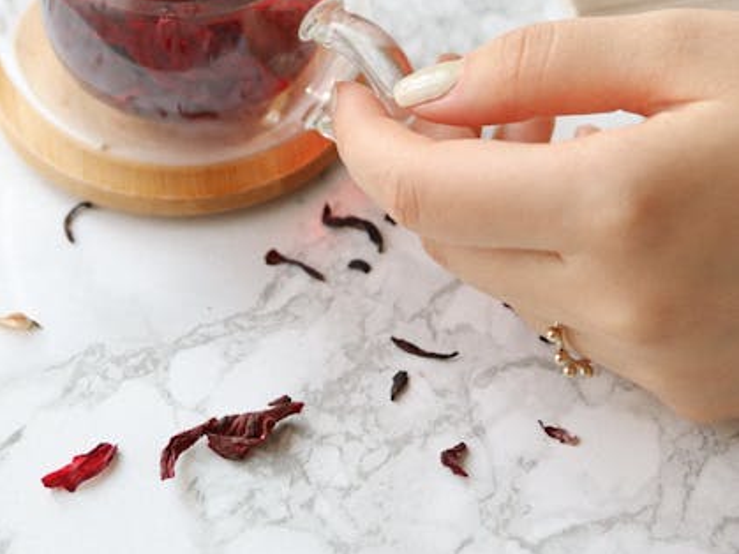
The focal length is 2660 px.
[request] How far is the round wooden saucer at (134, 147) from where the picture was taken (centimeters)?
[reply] 63.5 centimeters
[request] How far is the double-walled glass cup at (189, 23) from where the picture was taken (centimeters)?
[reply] 60.7 centimeters
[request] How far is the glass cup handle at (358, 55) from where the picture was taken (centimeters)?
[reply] 61.4 centimeters
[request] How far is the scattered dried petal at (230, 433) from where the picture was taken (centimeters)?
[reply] 58.8 centimeters
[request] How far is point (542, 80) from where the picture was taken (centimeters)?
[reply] 58.0 centimeters
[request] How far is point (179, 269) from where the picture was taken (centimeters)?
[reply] 62.4 centimeters
